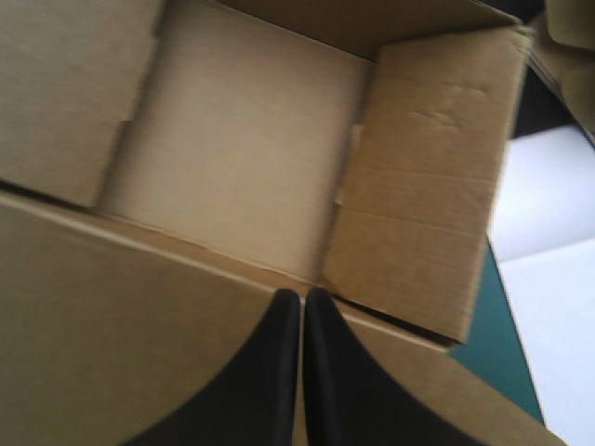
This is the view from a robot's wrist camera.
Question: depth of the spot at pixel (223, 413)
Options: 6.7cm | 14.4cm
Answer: 6.7cm

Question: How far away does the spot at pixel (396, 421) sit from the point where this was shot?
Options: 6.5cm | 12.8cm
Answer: 6.5cm

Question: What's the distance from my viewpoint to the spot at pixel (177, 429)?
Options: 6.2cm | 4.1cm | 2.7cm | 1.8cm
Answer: 6.2cm

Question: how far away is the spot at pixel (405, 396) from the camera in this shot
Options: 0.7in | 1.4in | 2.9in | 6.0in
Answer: 2.9in

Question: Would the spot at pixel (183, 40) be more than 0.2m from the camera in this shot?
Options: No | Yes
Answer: Yes

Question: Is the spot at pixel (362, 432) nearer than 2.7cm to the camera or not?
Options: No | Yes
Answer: No

